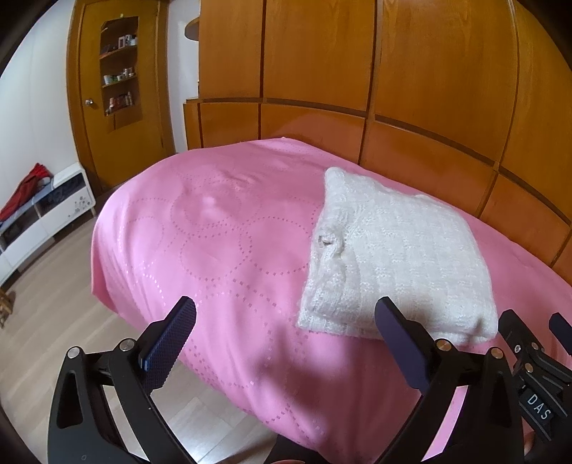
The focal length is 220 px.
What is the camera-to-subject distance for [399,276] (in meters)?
0.167

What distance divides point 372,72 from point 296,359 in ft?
2.019

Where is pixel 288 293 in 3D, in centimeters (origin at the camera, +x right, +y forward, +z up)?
(0.3, 22.4, -5.7)

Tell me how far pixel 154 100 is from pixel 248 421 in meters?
2.411

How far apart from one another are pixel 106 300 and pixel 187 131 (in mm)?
886

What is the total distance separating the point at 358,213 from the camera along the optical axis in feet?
0.734

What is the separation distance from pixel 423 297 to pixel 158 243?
12.85 inches

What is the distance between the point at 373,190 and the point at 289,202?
16.5 cm

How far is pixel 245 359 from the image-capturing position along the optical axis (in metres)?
0.176

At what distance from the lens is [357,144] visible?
571 millimetres

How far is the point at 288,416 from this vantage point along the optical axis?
0.475 ft

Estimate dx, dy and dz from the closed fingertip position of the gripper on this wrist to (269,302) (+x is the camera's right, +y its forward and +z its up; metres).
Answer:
(-0.016, 0.085, -0.029)

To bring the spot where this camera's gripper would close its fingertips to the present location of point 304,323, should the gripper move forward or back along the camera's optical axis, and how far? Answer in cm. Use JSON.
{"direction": "forward", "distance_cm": 4.8}

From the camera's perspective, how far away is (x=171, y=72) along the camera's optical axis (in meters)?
1.396

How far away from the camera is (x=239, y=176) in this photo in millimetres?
440

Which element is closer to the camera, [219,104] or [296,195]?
[296,195]

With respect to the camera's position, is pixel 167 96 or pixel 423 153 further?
pixel 167 96

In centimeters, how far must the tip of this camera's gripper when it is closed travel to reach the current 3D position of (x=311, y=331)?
8.2

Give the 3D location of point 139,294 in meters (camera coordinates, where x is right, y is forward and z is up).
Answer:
(-0.211, 0.262, -0.080)

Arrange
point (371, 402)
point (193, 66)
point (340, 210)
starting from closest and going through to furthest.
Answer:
point (371, 402)
point (340, 210)
point (193, 66)

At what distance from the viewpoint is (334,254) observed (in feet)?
0.617

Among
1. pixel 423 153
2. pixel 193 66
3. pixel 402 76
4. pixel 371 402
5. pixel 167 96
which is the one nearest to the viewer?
pixel 371 402

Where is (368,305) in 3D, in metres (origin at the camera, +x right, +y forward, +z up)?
(0.061, 0.151, -0.049)

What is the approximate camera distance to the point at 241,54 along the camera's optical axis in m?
0.559

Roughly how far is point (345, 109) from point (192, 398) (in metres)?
1.024

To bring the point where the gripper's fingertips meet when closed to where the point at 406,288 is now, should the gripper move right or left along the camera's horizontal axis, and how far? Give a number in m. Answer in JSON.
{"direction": "right", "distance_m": 0.098}

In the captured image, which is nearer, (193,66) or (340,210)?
(340,210)
